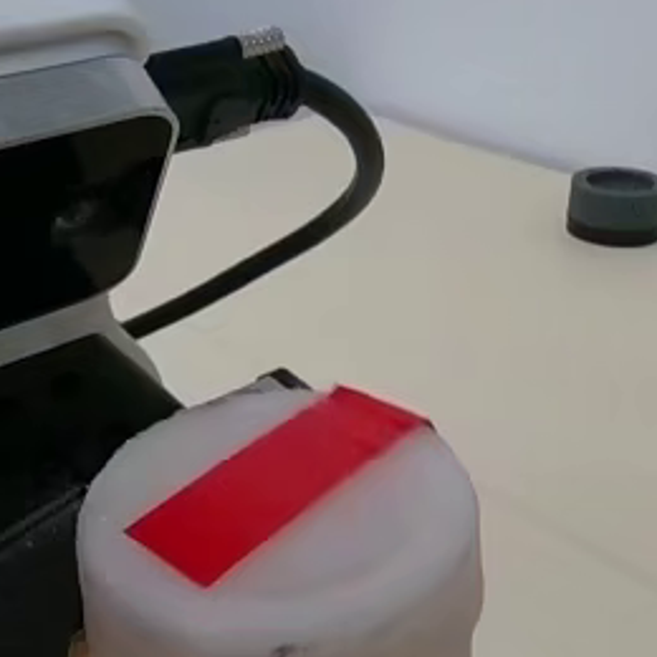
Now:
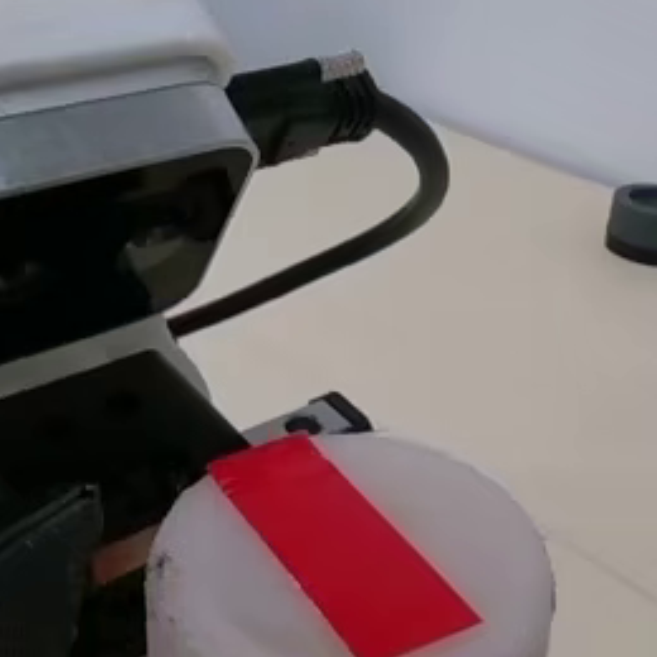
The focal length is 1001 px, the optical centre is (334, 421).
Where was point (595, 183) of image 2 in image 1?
[553, 170]
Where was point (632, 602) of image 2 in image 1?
[602, 569]
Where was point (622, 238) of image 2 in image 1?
[583, 222]
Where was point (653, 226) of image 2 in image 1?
[612, 207]
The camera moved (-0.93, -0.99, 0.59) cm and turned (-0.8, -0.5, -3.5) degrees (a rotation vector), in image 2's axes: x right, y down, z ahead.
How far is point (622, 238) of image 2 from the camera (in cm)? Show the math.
Match in image 1: (583, 222)
Lens distortion: small
Without the rotation = (583, 222) rotated by (0.8, 0.5, 3.5) degrees = (605, 223)
Shift in x = 605 − 622 = -17 px
Pixels from centre = 605 − 334 = 271 px
Depth = (focal length × move right − pixels from centre × move ahead) / shift = (1001 × (-0.93) − 271 × 0.59) / (-17) = (-930.93 − 159.89) / (-17) = -1090.82 / (-17) = 64.2 cm
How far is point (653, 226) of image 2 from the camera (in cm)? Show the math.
Match in image 1: (612, 207)
Lens distortion: small
Without the rotation = (612, 207) rotated by (0.8, 0.5, 3.5) degrees = (635, 210)
Shift in x = 635 − 653 = -18 px
Pixels from centre = 635 − 334 = 301 px
Depth = (focal length × move right − pixels from centre × move ahead) / shift = (1001 × (-0.93) − 301 × 0.59) / (-18) = (-930.93 − 177.59) / (-18) = -1108.52 / (-18) = 61.6 cm
